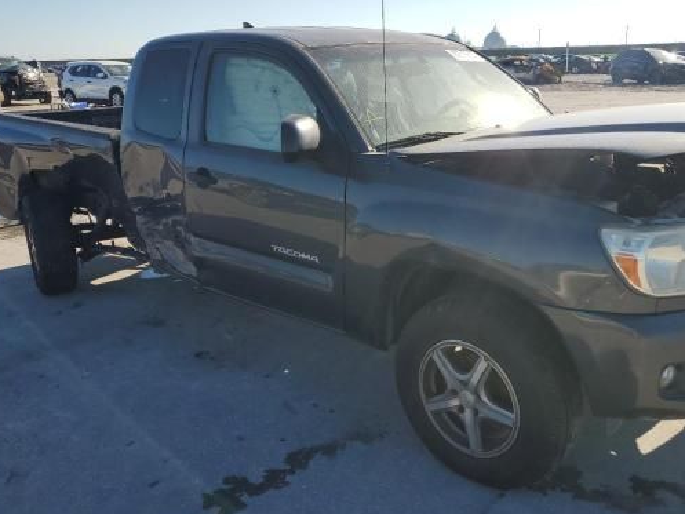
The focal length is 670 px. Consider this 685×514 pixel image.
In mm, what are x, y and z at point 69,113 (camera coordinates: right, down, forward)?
(-2609, -1373, 6547)

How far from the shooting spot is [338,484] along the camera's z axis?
2.84 metres

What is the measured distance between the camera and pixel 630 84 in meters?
31.8

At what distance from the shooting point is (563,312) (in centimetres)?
234

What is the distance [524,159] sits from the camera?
250cm

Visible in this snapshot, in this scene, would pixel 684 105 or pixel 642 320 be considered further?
pixel 684 105

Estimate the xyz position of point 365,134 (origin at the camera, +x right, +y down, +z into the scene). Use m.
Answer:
(0.11, -0.56, 3.03)

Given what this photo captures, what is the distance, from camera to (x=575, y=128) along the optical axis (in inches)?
108

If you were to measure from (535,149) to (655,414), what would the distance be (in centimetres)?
104

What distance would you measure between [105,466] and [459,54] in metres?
2.95

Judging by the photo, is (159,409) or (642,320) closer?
(642,320)

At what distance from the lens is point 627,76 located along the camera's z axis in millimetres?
31876

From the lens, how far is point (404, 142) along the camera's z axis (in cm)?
313

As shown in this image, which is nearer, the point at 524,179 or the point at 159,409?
the point at 524,179

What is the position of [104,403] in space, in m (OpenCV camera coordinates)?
(-1.28, 0.79, 3.66)

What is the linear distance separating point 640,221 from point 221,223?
2.23 meters

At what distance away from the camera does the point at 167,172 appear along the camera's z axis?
13.1 feet

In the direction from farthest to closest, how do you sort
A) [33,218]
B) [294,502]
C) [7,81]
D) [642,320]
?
[7,81]
[33,218]
[294,502]
[642,320]

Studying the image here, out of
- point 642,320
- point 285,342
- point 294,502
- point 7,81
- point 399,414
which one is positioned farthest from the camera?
point 7,81

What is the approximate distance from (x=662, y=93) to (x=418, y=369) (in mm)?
25665

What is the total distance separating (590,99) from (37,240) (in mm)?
20908

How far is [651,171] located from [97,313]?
12.8 feet

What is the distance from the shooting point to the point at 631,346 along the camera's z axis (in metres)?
2.22
